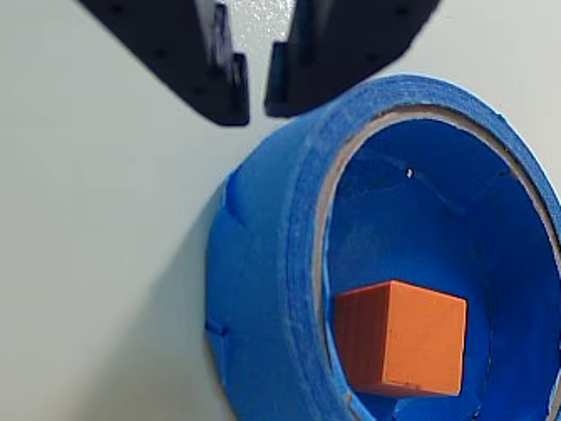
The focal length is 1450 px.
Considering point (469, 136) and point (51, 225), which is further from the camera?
point (469, 136)

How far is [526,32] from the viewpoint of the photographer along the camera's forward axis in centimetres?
28.2

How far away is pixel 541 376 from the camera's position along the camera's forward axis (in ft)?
0.838

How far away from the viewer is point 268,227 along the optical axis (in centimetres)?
21.4

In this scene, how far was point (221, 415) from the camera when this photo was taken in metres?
0.221

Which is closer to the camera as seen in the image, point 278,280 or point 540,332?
point 278,280

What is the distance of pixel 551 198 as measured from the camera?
25.7 centimetres

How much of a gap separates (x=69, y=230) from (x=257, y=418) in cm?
4.2

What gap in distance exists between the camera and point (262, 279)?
0.701ft

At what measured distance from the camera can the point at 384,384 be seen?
0.228 m

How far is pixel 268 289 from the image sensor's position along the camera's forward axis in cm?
21.3

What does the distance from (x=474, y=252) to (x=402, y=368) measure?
1.47 inches

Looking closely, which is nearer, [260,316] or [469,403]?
[260,316]

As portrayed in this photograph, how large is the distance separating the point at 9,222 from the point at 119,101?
2.7 centimetres

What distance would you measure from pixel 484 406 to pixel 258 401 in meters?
0.054

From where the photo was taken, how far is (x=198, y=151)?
0.223 meters

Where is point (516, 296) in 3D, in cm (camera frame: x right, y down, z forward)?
(4.2, 1.5, 25.9)

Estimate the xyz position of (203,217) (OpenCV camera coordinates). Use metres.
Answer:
(-0.012, 0.001, 0.223)

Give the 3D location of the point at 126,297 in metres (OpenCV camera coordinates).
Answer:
(-0.023, 0.013, 0.211)

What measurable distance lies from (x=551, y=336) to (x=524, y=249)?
0.053 ft

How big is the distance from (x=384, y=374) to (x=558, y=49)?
0.093 meters
